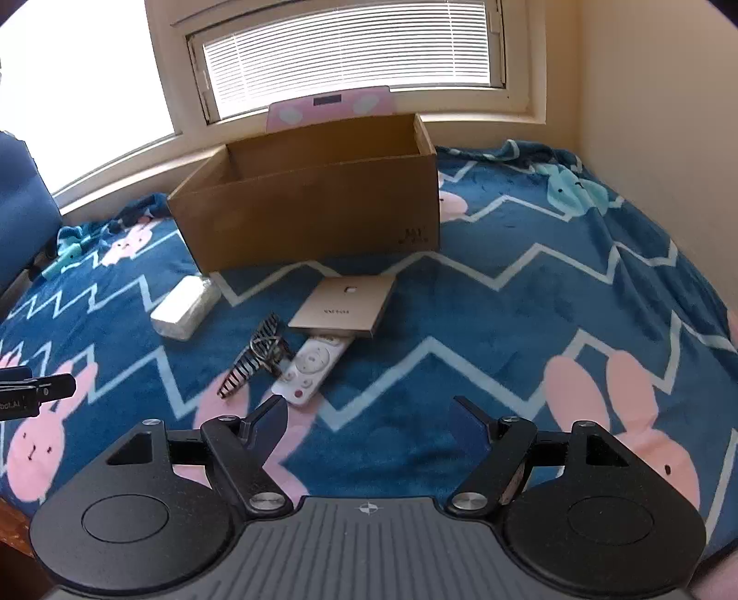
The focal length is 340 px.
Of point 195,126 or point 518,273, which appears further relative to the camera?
point 195,126

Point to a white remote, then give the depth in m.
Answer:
[310, 365], 0.300 m

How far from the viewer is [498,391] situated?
26.7cm

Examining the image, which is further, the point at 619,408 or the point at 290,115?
the point at 290,115

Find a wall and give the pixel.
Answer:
(655,92)

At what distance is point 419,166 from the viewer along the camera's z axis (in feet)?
1.129

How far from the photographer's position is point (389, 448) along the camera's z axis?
9.67 inches

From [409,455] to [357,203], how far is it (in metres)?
0.274

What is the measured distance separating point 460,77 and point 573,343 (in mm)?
649

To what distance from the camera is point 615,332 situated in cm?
28.7

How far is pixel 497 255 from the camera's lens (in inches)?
15.90

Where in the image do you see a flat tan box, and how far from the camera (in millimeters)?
[344,307], 333 millimeters

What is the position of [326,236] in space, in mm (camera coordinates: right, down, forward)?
(-51, -102, 414)

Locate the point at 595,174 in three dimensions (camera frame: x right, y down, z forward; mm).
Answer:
(453, -288, 533)

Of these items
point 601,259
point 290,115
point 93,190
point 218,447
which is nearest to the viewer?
point 218,447

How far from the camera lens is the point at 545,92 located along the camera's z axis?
52.0 centimetres

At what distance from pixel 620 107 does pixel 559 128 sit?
18.4cm

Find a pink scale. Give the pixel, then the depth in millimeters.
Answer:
(330, 108), 608 millimeters

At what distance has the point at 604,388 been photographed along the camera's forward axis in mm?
247

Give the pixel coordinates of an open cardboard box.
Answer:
[314, 212]

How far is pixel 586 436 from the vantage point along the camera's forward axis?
7.5 centimetres

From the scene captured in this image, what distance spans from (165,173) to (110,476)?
2.784ft
